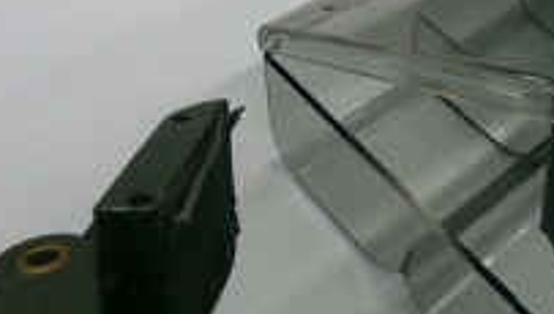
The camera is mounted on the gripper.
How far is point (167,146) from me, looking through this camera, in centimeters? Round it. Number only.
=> 9
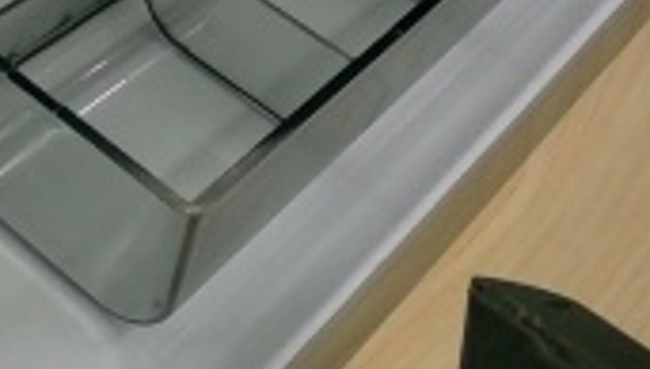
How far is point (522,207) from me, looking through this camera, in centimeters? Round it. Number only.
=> 22
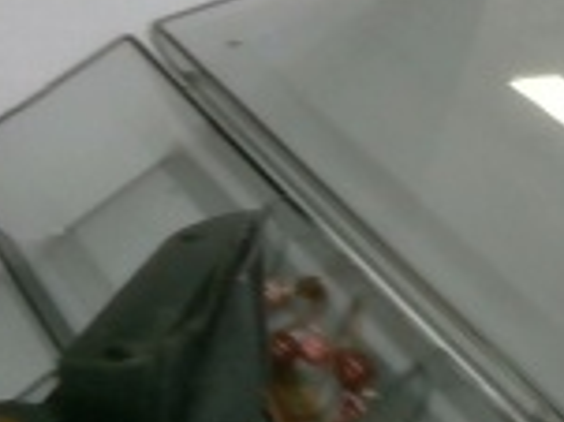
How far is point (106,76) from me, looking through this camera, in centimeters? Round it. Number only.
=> 23
